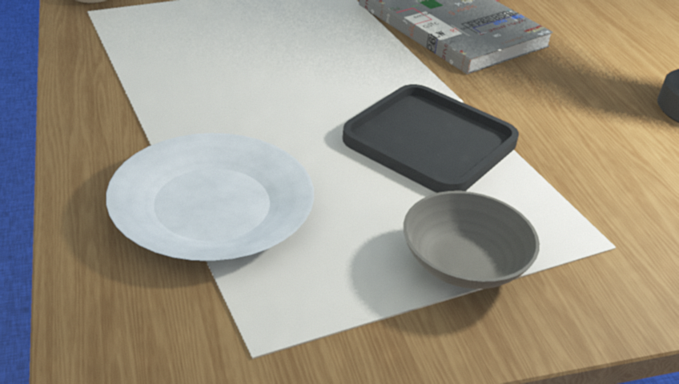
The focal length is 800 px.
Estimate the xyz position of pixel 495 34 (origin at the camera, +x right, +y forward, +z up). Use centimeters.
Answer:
(19.0, 97.8, 19.2)

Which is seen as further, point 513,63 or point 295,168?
point 513,63

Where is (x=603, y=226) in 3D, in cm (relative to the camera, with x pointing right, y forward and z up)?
(24.2, 73.5, -3.1)

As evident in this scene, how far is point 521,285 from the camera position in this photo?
0.665 metres

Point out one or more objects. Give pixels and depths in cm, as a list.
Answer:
- plate (210,196): 71.8 cm
- tray (431,138): 82.0 cm
- bowl (470,239): 69.7 cm

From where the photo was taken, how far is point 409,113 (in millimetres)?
854

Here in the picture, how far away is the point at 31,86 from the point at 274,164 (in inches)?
69.67

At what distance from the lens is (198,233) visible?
678 mm

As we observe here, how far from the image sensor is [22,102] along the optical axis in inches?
87.67

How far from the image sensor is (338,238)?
692 mm

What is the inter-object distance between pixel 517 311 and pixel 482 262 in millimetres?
55

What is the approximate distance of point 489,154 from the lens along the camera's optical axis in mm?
805

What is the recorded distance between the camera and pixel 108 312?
609 mm

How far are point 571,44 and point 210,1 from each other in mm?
467

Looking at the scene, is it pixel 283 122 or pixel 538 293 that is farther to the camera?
pixel 283 122

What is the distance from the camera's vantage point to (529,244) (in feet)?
2.183

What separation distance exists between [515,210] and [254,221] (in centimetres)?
22.5

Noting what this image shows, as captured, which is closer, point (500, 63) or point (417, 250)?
point (417, 250)
